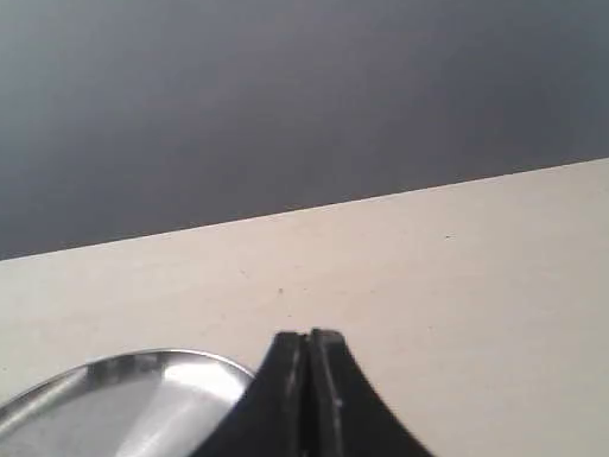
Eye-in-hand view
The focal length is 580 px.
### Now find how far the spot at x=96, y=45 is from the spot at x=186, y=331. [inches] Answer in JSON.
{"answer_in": 21.5}

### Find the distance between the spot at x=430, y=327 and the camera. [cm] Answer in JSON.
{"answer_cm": 45.9}

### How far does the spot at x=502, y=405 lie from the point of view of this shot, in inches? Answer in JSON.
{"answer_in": 14.8}

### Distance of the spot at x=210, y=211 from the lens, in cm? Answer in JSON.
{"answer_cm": 101.4}

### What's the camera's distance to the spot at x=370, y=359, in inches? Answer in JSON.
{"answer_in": 17.3}

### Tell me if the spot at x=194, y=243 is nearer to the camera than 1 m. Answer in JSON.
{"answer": true}

